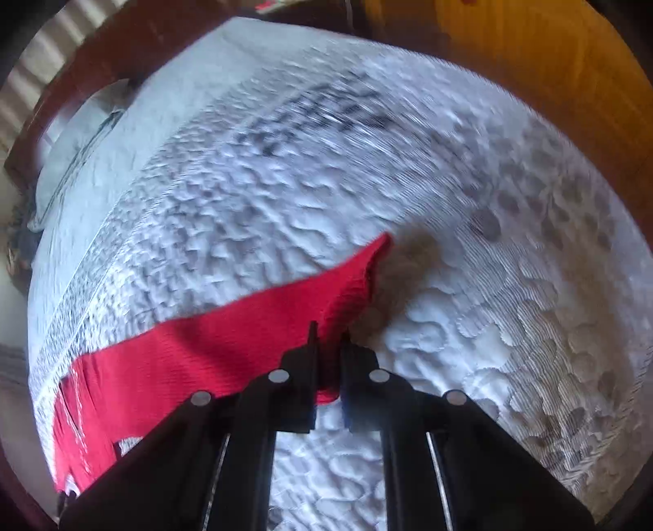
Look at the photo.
Operator: How much distance separates the camera from pixel (339, 185)? (in mm)
Robot: 197 millimeters
Operator: How much distance separates the camera from pixel (433, 166)? (in mm)
Robot: 180 millimeters
Operator: How much distance separates the camera from pixel (480, 200)? (in mm)
Robot: 161 millimeters
